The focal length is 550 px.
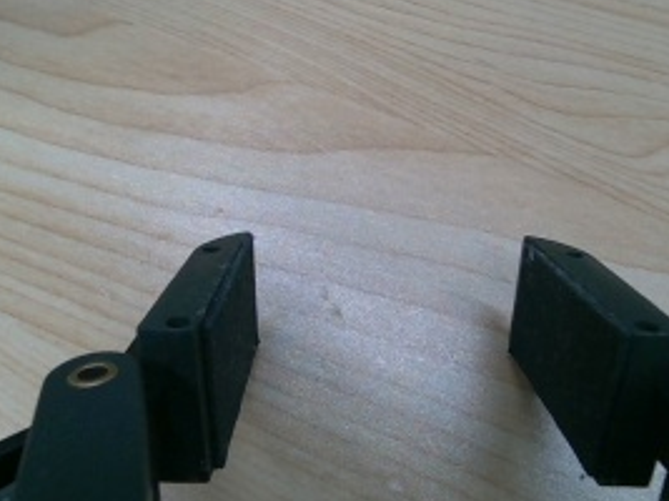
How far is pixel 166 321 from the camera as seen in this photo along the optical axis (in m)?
0.068

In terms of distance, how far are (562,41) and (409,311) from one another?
96 mm

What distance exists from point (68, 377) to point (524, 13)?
15.3cm

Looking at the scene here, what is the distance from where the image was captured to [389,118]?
13.8 centimetres

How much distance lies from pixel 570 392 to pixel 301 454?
0.155 ft

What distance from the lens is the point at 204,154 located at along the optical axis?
0.132 meters

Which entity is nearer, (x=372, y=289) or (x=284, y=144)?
(x=372, y=289)

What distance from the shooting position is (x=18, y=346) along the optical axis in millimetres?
108

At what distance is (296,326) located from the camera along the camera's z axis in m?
0.109

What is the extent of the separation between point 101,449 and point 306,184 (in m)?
0.084

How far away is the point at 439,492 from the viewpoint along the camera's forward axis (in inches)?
3.68

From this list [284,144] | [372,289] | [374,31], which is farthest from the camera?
[374,31]

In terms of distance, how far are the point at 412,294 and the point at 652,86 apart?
9.2cm

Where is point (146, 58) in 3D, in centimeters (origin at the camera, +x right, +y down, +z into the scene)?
(-5.1, -5.2, 15.0)

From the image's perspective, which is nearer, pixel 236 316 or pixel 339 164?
pixel 236 316

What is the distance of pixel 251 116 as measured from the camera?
0.138 meters

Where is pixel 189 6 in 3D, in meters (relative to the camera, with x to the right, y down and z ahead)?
(-0.042, -0.072, 0.161)

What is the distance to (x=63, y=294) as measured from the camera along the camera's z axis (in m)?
0.113

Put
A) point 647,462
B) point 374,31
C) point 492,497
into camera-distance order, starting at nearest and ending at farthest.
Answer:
point 647,462, point 492,497, point 374,31

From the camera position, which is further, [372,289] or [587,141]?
[587,141]

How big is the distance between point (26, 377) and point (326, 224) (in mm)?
67

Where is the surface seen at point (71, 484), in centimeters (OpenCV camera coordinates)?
(-2.4, 2.1, 4.9)

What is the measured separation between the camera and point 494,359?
0.106m
